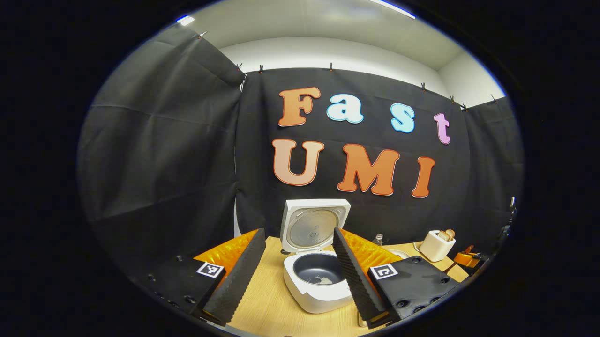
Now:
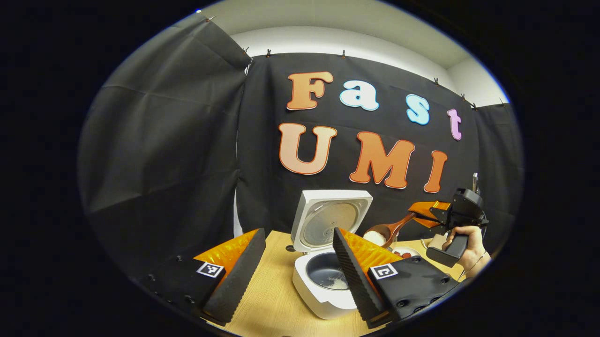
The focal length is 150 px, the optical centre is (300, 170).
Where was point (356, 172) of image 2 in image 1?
[343, 182]
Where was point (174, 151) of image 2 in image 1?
[179, 167]
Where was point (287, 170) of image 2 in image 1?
[281, 182]
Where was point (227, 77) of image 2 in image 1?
[223, 95]
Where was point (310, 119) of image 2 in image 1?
[299, 134]
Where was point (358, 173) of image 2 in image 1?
[345, 183]
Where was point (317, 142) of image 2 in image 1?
[307, 155]
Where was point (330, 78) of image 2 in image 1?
[317, 94]
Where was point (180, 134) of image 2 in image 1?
[184, 151]
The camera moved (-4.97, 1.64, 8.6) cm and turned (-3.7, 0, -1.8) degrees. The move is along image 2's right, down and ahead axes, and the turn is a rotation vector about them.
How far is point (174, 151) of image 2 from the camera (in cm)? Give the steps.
Match in image 1: (179, 167)
Lens distortion: too large to triangulate
Depth by eye ≈ 42.8 cm
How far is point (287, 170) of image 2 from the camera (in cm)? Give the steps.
Match in image 1: (281, 182)
Lens distortion: small
With the camera's turn undone = (281, 182) rotated by (3.7, 0, 1.8) degrees = (281, 172)
Disparity in x = 281 - 287 = -6 px, too small to triangulate
Depth by eye ≈ 86.5 cm
